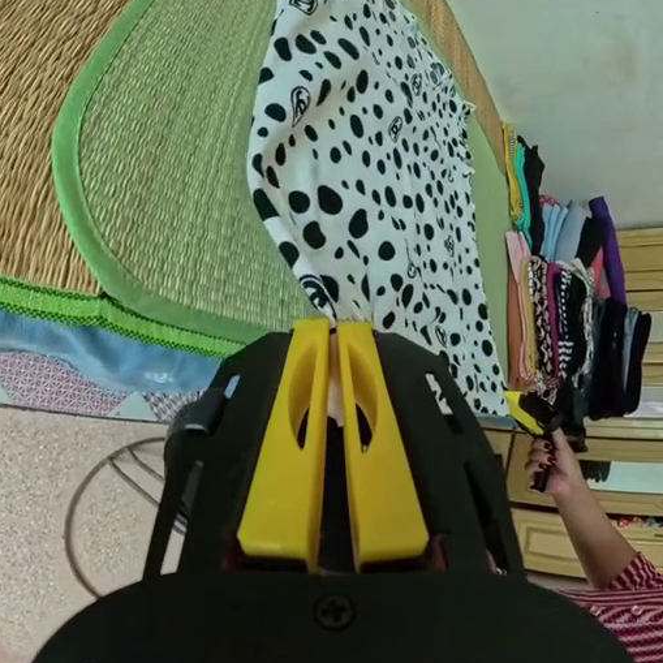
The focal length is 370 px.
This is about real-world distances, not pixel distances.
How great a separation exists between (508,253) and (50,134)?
3.859ft

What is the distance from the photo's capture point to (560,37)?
0.757 metres

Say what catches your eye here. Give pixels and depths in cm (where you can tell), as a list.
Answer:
- striped sleeve (632,577)
- green mat (162,142): 21.2 cm
- white polka dot shirt (362,181)
- white wall (642,77)

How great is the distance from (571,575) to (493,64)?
7.929 ft

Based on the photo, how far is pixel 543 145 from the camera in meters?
1.265

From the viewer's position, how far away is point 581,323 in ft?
2.904

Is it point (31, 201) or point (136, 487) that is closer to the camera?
point (31, 201)

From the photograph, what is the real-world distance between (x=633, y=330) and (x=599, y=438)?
2.434 feet

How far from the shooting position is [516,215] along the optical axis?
3.781 feet

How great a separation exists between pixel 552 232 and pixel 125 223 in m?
1.629

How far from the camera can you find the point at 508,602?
0.045 metres

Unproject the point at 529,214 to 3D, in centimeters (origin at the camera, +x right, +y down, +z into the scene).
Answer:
(70.9, -42.3, 116.9)

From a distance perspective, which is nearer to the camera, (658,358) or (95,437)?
(95,437)

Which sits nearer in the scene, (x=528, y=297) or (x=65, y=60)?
(x=65, y=60)

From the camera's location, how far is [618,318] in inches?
46.59

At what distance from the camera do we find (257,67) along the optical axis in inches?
11.02

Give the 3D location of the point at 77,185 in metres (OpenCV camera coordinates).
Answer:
(-0.142, -0.081, 0.167)

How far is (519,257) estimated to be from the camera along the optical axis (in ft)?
3.414
